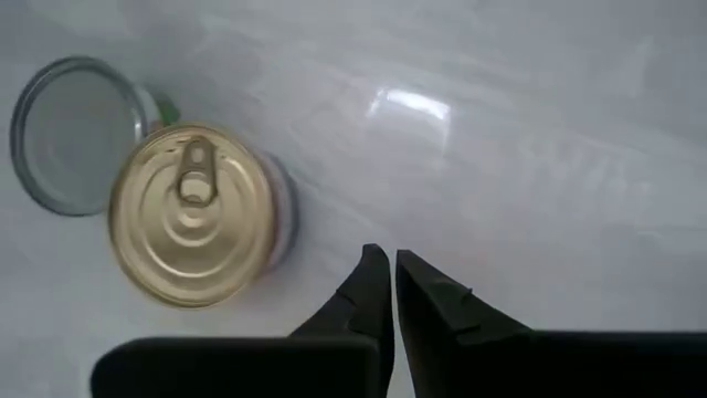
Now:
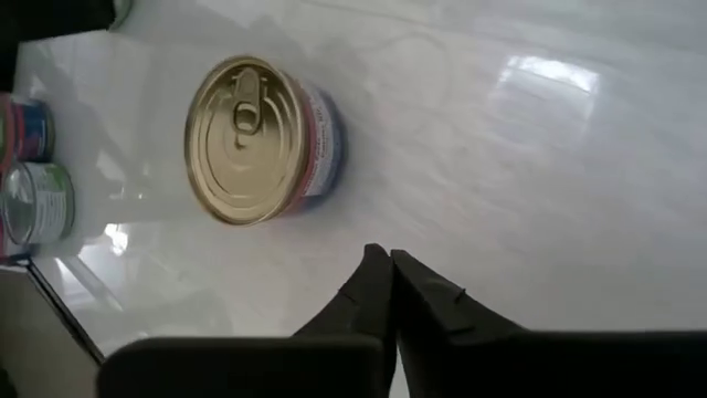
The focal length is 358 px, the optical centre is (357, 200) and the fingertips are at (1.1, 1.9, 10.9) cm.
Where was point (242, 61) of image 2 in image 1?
[186, 129]
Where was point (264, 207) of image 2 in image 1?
[237, 277]
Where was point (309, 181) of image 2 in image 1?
[277, 248]
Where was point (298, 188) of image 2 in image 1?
[271, 251]
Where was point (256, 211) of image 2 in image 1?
[228, 284]
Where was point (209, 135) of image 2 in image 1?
[144, 215]
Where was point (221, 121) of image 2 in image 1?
[160, 196]
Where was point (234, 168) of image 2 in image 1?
[189, 244]
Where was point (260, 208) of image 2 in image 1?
[231, 279]
